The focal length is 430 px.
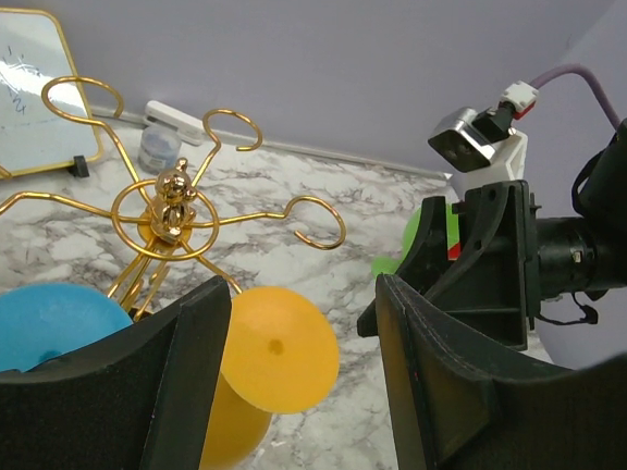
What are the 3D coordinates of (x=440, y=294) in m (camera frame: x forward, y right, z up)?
(0.249, 0.075, -0.035)

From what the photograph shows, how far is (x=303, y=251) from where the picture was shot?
0.72 meters

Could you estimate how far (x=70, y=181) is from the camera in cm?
60.0

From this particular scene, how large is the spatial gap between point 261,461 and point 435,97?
0.76m

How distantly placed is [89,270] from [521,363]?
0.56m

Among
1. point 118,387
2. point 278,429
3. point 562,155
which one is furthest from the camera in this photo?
point 562,155

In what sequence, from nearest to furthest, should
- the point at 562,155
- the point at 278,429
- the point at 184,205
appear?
1. the point at 184,205
2. the point at 278,429
3. the point at 562,155

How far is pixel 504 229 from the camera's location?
255mm

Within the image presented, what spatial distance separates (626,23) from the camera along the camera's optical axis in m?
0.79

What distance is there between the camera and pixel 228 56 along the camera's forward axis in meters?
0.70

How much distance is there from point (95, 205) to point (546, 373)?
0.63 metres

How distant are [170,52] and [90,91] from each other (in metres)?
0.15

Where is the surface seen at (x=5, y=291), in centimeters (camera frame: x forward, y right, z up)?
(47.9, -34.3, -6.3)

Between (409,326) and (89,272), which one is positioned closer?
(409,326)

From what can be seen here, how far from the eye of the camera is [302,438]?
0.53 m

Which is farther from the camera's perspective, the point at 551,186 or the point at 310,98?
the point at 551,186

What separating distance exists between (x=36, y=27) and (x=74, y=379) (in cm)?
68.1

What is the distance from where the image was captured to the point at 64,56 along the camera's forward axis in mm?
594

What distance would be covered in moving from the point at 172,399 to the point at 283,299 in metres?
0.17

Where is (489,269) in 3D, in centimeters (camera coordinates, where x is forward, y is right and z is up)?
(25.5, 10.6, -2.1)

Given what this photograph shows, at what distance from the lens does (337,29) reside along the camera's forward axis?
715mm

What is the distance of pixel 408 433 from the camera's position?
10.0 cm

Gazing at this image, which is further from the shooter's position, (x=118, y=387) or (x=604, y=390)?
(x=118, y=387)
